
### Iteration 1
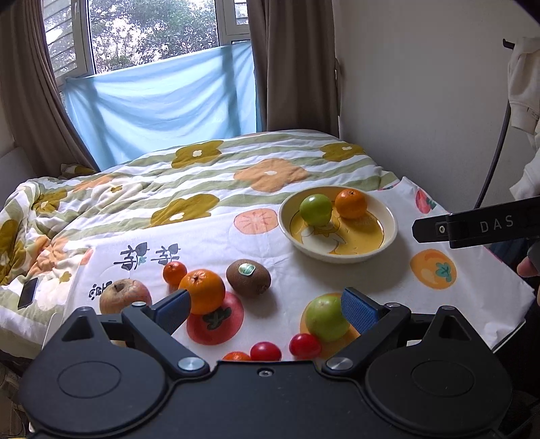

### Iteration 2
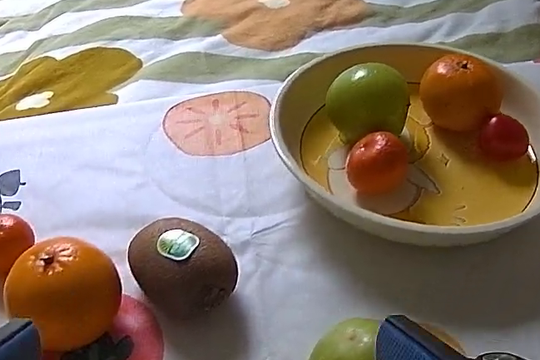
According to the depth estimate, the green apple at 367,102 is 38.3 centimetres from the camera.
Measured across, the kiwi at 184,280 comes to 4.9 centimetres.
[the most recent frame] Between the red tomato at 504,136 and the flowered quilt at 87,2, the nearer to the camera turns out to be the red tomato.
